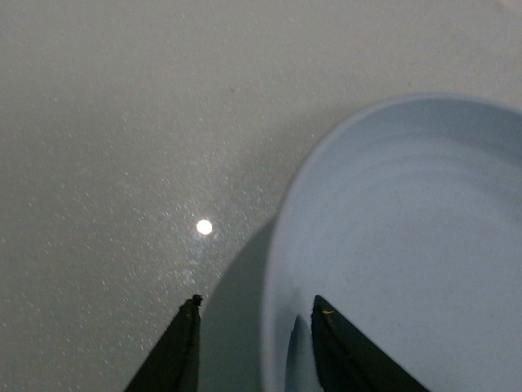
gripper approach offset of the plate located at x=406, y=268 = 3 centimeters
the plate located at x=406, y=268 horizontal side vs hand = Right
